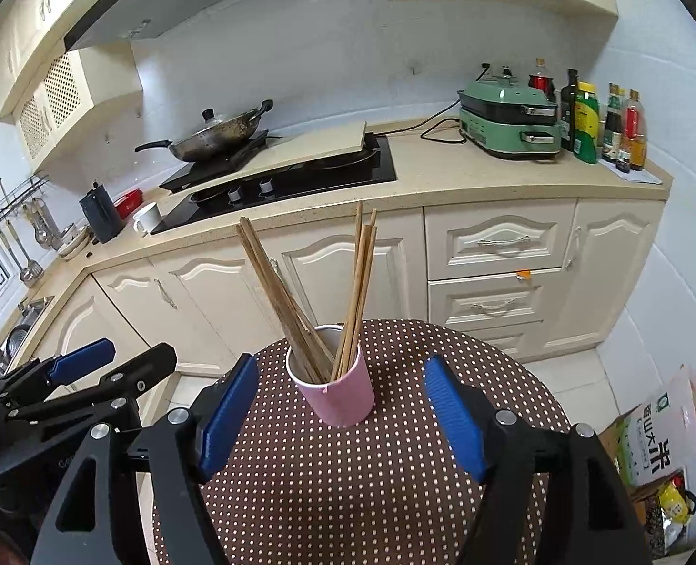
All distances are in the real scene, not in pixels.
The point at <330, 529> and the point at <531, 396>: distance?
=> Roughly 291 millimetres.
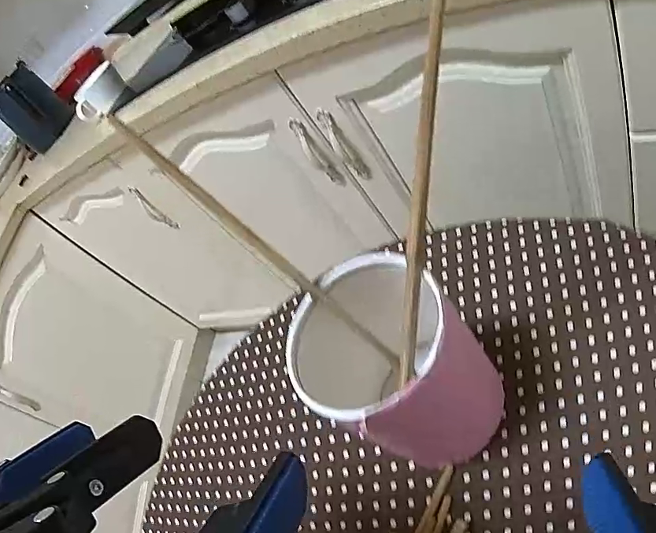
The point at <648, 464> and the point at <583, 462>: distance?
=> Roughly 38 millimetres.
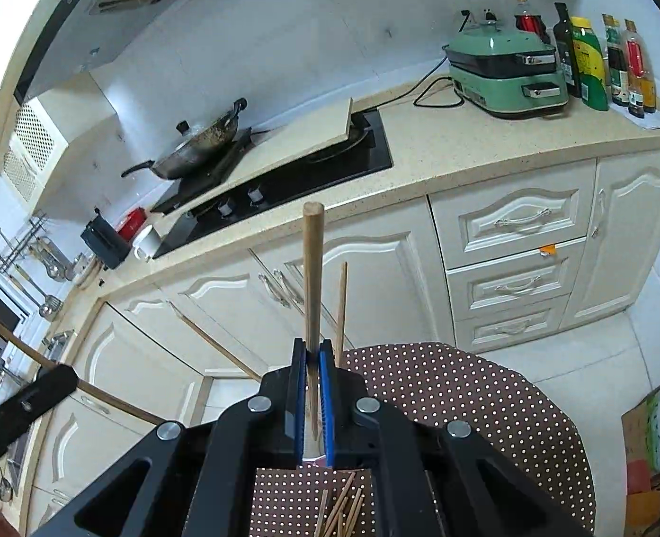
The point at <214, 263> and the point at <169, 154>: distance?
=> Roughly 337 millimetres.
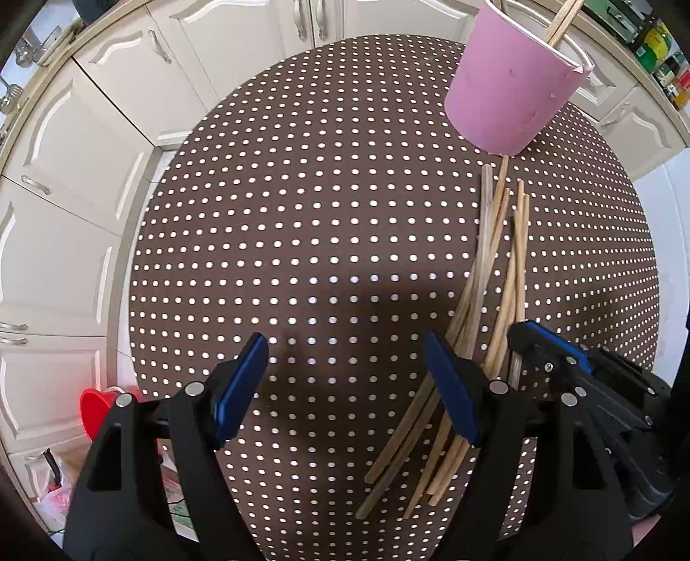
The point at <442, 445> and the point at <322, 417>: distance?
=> Roughly 79 millimetres.
